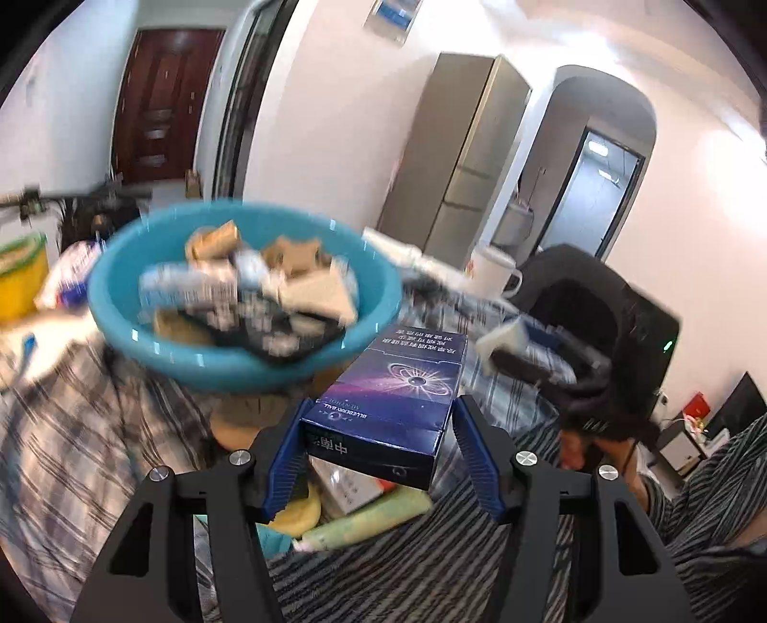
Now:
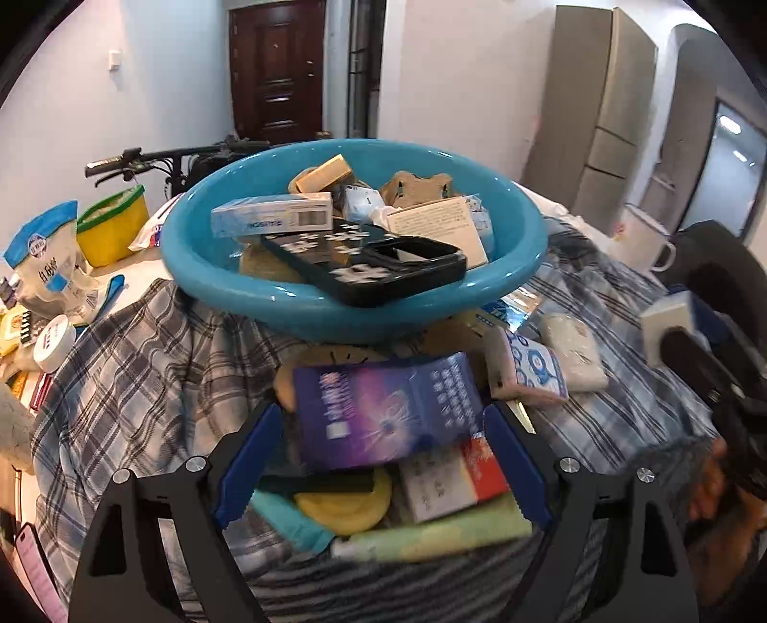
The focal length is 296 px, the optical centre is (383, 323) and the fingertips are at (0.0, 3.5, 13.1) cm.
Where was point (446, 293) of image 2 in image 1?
[332, 350]
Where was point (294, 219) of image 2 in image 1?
[207, 292]
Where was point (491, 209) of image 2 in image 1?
[357, 270]
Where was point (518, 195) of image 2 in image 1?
[381, 262]
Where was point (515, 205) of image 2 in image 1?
[378, 269]
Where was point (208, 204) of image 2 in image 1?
[124, 268]
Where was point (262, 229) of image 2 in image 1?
[181, 300]
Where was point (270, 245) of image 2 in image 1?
[190, 314]
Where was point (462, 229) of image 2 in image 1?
[337, 295]
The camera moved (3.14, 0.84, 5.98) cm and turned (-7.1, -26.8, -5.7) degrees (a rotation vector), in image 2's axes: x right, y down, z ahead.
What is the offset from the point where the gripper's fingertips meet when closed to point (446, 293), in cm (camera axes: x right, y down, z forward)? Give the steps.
Match in image 1: (332, 350)
Lens distortion: small
With the camera's turn undone = (332, 350) rotated by (7.1, 26.8, 5.7) degrees = (473, 315)
Shift in x = 473 - 446 = 27 px
Pixels from centre = 473 - 383 = 90 px
Depth = (focal length * move right - pixels from centre * move ahead) / shift = (296 * 3.14 - 90 * 5.98) / 27 = (929.44 - 538.2) / 27 = 391.24 / 27 = 14.5 cm
Right of the camera = (x - centre x) * depth / focal length = (446 - 383) * 14.5 / 296 = 3.1 cm
Down from the camera = (y - centre y) * depth / focal length = (293 - 323) * 14.5 / 296 = -1.5 cm
Offset = (right, down, depth) - fingertips = (3.1, -1.5, 14.5) - (0.0, 3.5, 13.1) = (3.1, -5.0, 1.4) cm
Between the fingers? no
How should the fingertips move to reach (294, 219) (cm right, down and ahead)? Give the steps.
Match in image 1: (207, 292)
Lens distortion: too large to triangulate
Estimated depth: about 18.9 cm
Right of the camera: about -6.2 cm
Down from the camera: about -7.2 cm
Offset = (right, down, depth) - fingertips = (-6.2, -7.2, 18.9) - (0.0, 3.5, 13.1) = (-6.2, -10.7, 5.8) cm
Between the fingers? no
